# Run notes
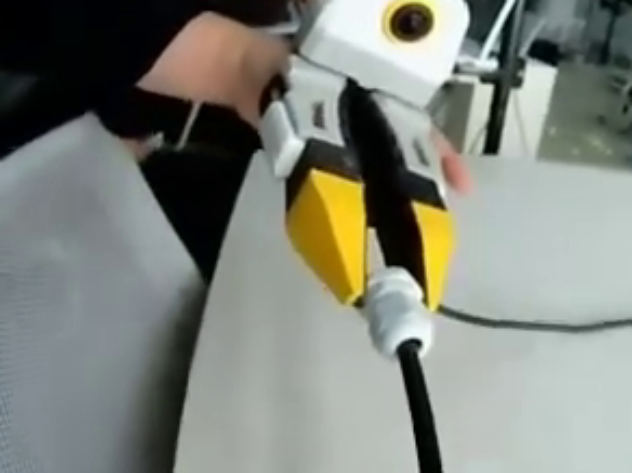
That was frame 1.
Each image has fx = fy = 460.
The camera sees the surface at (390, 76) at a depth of 238 millimeters.
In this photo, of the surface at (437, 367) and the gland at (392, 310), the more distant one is the surface at (437, 367).
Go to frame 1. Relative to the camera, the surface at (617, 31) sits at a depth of 4243 millimeters.
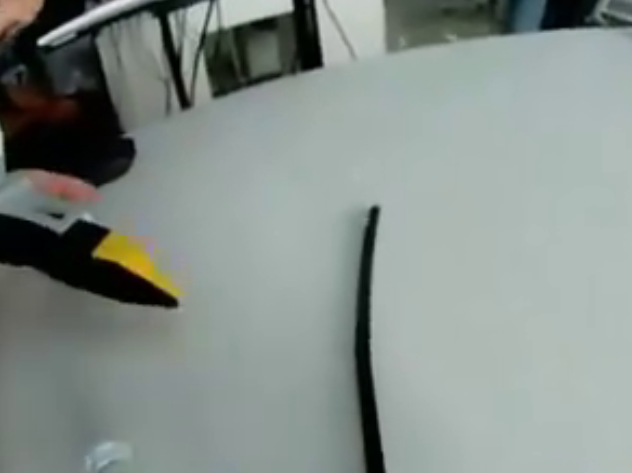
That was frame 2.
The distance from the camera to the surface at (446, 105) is 386 millimeters.
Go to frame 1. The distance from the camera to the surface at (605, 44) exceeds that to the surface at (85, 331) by 4127 millimeters.
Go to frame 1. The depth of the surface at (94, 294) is 292 millimeters.
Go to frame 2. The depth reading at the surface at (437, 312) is 201 millimeters.
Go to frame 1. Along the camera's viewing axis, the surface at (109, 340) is 290 millimeters out.
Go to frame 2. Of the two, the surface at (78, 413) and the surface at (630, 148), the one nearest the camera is the surface at (78, 413).
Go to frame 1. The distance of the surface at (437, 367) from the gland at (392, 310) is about 180 millimeters.
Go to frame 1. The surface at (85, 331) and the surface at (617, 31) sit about 5970 millimeters from each other.
